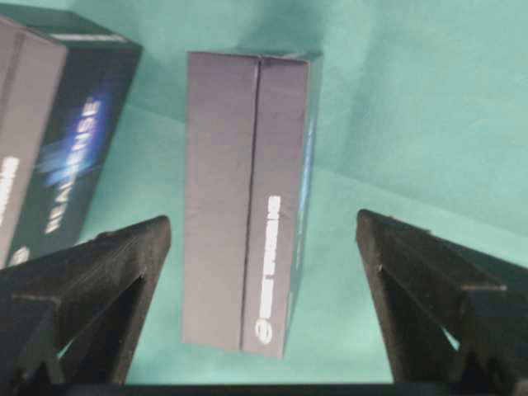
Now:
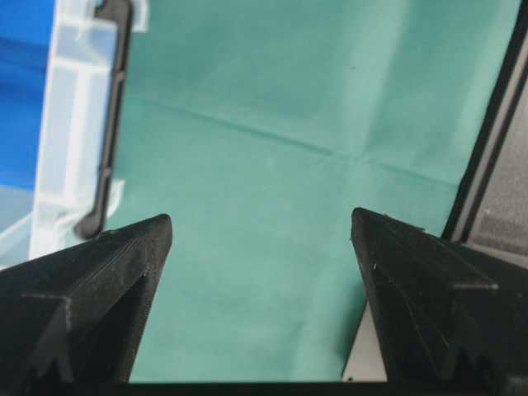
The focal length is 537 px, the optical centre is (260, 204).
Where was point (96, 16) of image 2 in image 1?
out of view
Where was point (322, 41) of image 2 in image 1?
out of view
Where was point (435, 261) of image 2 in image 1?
on the gripper
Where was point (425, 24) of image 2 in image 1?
out of view
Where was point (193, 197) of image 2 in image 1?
out of view
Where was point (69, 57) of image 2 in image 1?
out of view
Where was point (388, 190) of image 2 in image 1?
out of view
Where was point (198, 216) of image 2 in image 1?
out of view
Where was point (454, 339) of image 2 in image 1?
on the gripper
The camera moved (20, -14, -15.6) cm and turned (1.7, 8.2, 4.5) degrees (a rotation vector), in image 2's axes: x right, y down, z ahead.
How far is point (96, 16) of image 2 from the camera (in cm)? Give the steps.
Match in image 1: out of view, so can't triangulate
Estimated depth ~ 28.1 cm
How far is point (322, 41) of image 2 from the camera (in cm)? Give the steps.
Match in image 1: out of view, so can't triangulate
Estimated depth ~ 40.3 cm
